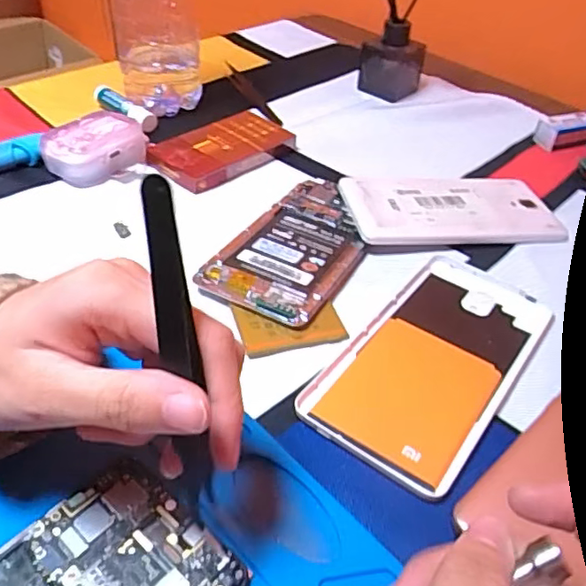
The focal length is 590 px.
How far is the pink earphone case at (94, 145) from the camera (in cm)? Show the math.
Edge pixels: (46, 168), (142, 130)
Physical span parallel to the image plane ~ 7.2 cm
Span in the image = sqrt((142 - 46)**2 + (168 - 130)**2) = 103 px
Distance from the camera = focal length * physical span / span in the image = 590 * 7.2 / 103 = 41.2 cm
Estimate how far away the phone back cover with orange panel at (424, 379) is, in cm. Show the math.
Edge pixels: (483, 272), (363, 461)
Physical span parallel to the image plane ~ 11.4 cm
Span in the image = sqrt((483 - 363)**2 + (461 - 272)**2) = 224 px
Distance from the camera = focal length * physical span / span in the image = 590 * 11.4 / 224 = 30.0 cm
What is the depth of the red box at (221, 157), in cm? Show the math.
Edge pixels: (162, 173), (286, 129)
Physical span parallel to the image plane ~ 9.8 cm
Span in the image = sqrt((286 - 162)**2 + (173 - 129)**2) = 132 px
Distance from the camera = focal length * physical span / span in the image = 590 * 9.8 / 132 = 43.8 cm
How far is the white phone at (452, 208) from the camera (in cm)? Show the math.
Edge pixels: (348, 212), (555, 215)
Physical span parallel to the image plane ~ 13.9 cm
Span in the image = sqrt((555 - 348)**2 + (215 - 212)**2) = 207 px
Distance from the camera = focal length * physical span / span in the image = 590 * 13.9 / 207 = 39.6 cm
